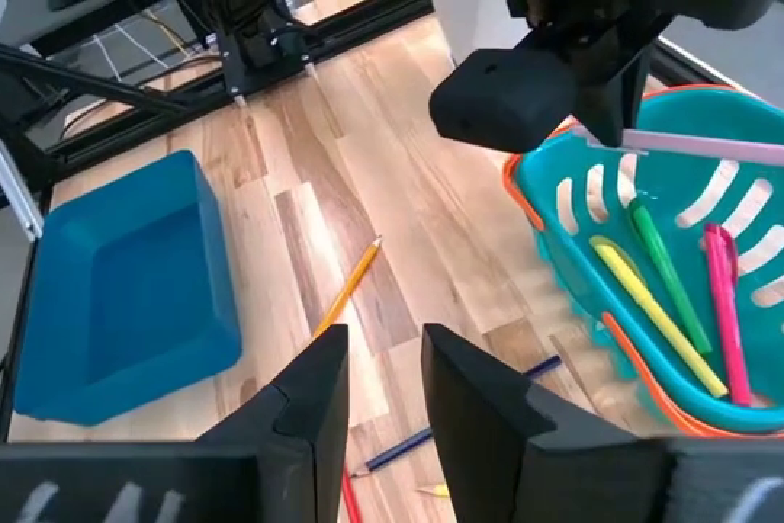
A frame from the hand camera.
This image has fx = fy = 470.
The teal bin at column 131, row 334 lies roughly 44.5 centimeters from the fingertips.
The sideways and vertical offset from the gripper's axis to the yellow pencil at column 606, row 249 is 19.6 centimeters right and 6.6 centimeters down.
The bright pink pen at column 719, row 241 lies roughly 35.7 centimeters from the fingertips.
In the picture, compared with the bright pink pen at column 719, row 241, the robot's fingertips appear lower.
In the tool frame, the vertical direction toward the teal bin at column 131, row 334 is down.
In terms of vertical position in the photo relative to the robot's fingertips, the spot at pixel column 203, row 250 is further up.
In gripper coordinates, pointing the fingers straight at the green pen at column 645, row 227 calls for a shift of 22.7 centimeters right and 4.9 centimeters down.
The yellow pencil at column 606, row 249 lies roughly 33.0 centimeters from the fingertips.
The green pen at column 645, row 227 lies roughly 35.1 centimeters from the fingertips.
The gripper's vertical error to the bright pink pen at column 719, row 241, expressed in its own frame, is 5.2 centimeters down.
